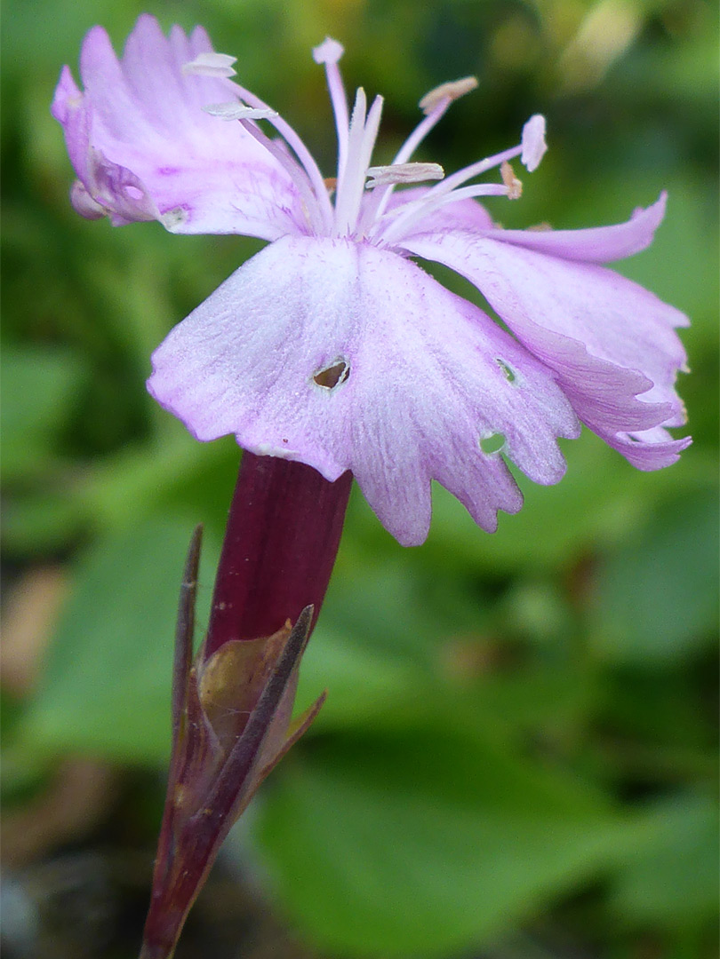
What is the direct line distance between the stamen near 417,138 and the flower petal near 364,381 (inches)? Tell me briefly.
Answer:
The distance of the stamen near 417,138 from the flower petal near 364,381 is about 1.1 in.
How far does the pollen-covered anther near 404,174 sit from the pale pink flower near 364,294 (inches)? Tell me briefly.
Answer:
Straight-line distance, the pale pink flower near 364,294 to the pollen-covered anther near 404,174: 0.4 in.
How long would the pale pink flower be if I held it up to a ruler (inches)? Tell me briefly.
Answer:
The object referred to as the pale pink flower is roughly 1.2 in long.
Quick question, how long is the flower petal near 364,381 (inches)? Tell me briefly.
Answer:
Measured end to end, the flower petal near 364,381 is approximately 0.6 in.
